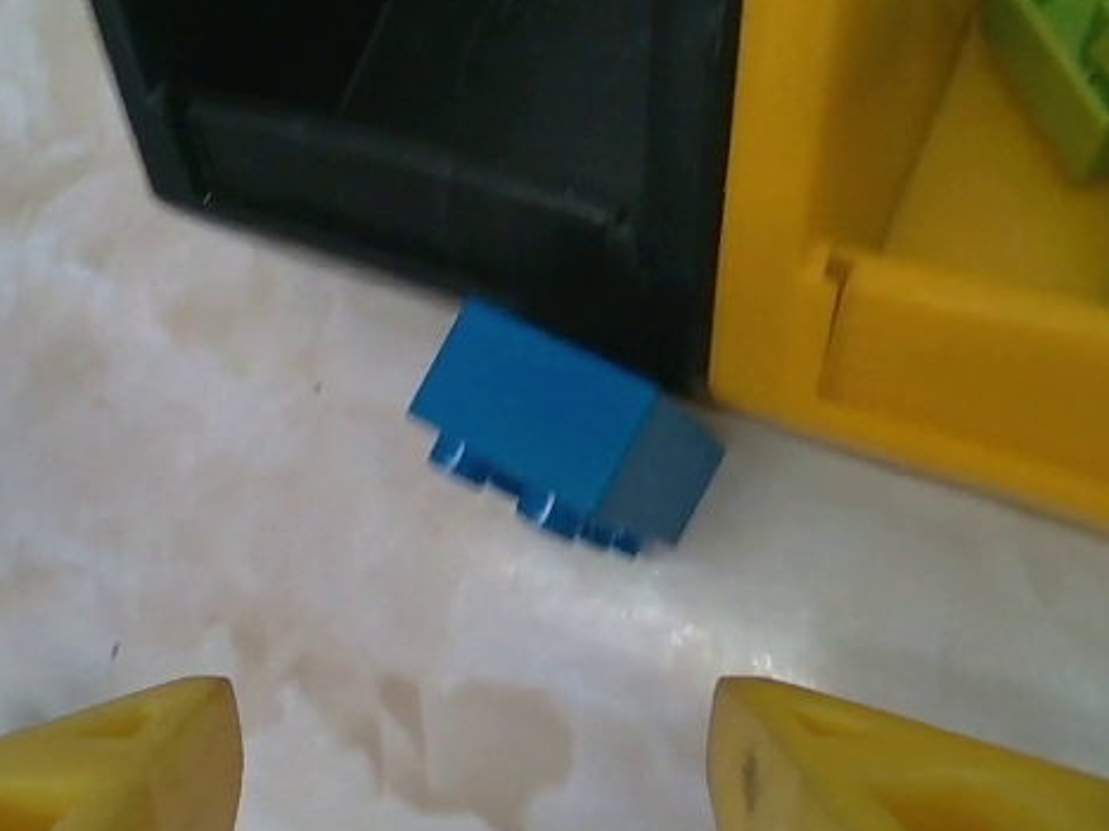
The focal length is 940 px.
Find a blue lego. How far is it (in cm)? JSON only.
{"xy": [565, 422], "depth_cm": 12.3}
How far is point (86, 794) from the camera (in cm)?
6.7
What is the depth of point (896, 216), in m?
0.151
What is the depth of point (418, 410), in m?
0.133
